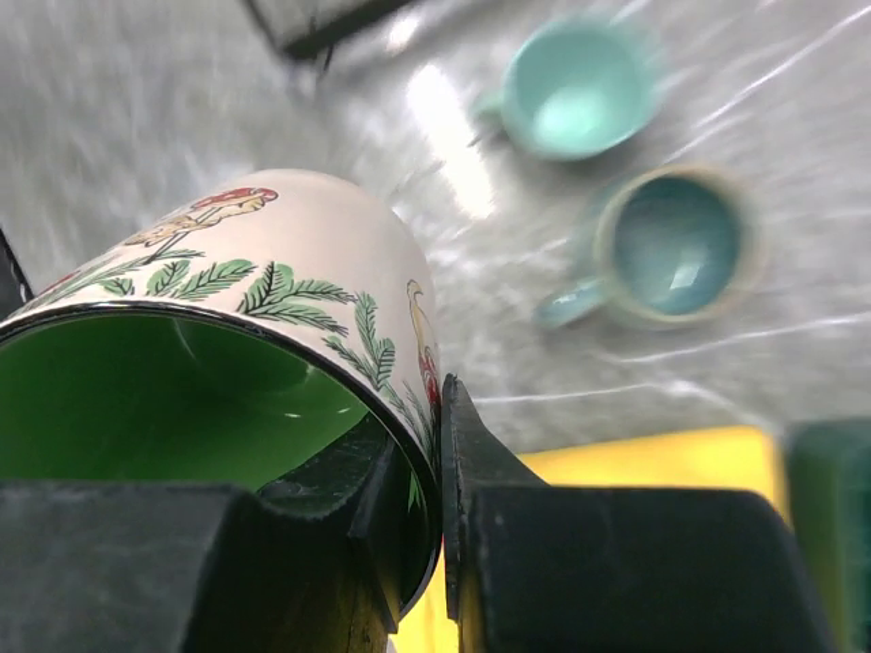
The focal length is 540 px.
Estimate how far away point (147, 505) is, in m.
0.033
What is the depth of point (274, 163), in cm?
41.1
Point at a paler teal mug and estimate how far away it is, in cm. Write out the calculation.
Position in the image: (579, 91)
Endpoints: (523, 45), (632, 135)
Size in the image = sqrt((632 - 523)^2 + (135 - 45)^2) = 141 px
Real size ≈ 9.0 cm
Depth = focal length * real size / size in the image = 540 * 9.0 / 141 = 34.5 cm
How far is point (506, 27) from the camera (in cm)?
39.5
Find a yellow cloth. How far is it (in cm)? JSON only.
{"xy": [732, 456], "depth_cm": 36.6}
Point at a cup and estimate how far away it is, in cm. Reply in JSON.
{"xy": [667, 245], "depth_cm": 38.9}
